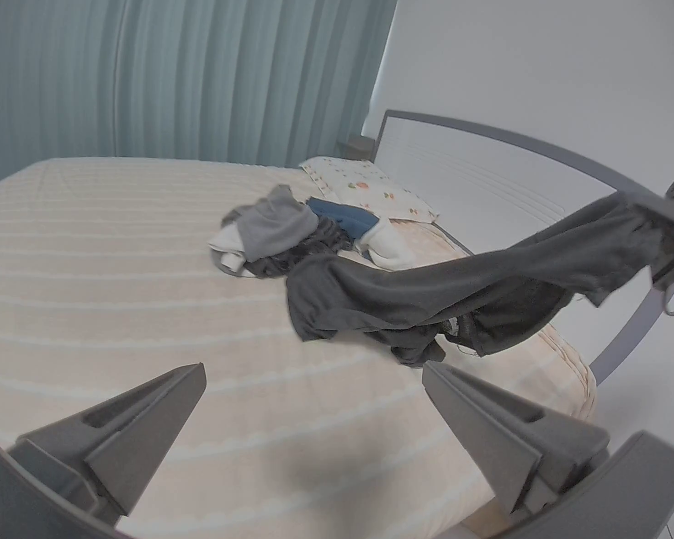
Input: Tell me if the spot at pixel 178,309 is nearer to the camera than 0.6 metres.
A. No B. Yes
Output: B. Yes
Input: Work out how far the spot at pixel 215,158 is from the spot at pixel 332,34.
A. 1.685 metres B. 1.131 metres
Output: B. 1.131 metres
Input: Who is nearer to the camera, the spot at pixel 318,200 or the spot at pixel 166,314?
A. the spot at pixel 318,200 B. the spot at pixel 166,314
Output: B. the spot at pixel 166,314
Input: distance from camera to the spot at pixel 215,158?
A. 2.780 metres B. 1.344 metres
Output: B. 1.344 metres
Input: If I'm looking through this camera, how far away is the spot at pixel 332,34?
A. 1.094 metres B. 1.756 metres
Output: A. 1.094 metres
